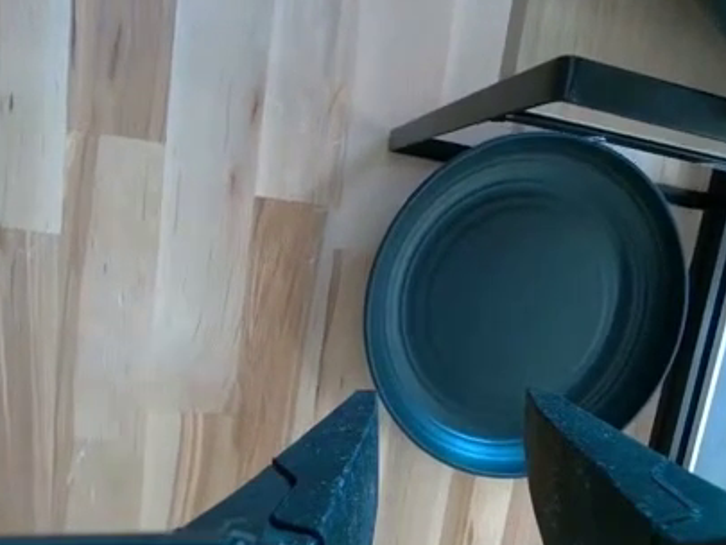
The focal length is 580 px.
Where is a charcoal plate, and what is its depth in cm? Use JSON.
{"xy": [526, 323], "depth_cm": 35.1}
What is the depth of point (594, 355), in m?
0.365
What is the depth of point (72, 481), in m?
0.305
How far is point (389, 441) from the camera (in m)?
0.348
